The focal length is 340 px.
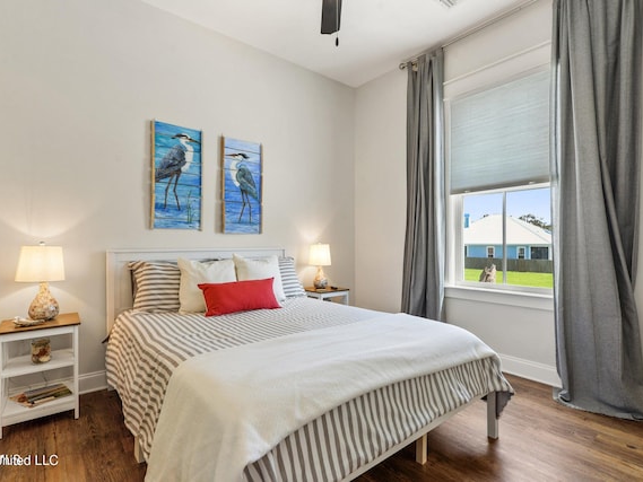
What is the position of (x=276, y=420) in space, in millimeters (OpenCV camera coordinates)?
(-145, 577, 1098)

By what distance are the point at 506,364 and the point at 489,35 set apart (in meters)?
2.89

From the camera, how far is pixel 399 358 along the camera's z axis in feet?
5.00

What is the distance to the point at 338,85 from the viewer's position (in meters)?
4.16

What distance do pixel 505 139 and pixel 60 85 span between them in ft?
11.5

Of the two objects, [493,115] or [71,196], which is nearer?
[71,196]

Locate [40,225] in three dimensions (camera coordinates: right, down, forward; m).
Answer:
(-1.96, -0.11, 2.39)

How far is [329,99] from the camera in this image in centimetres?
408

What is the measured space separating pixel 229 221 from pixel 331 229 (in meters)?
1.31

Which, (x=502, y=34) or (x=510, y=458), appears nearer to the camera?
(x=510, y=458)

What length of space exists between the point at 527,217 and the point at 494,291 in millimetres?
694

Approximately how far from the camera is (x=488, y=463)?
5.68 ft

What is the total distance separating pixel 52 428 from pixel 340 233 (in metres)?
3.08

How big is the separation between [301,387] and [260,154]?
107 inches

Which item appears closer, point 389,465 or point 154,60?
point 389,465

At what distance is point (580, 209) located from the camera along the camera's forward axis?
7.76 ft

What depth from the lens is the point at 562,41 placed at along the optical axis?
2495 mm

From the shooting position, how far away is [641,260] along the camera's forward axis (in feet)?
7.40

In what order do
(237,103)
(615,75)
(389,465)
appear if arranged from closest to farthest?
1. (389,465)
2. (615,75)
3. (237,103)

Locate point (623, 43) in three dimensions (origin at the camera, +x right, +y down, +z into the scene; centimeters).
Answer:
(197, -129, 223)

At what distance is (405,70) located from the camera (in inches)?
147

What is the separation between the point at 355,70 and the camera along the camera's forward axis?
3886 millimetres

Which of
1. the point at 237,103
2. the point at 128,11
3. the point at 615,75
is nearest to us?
the point at 615,75
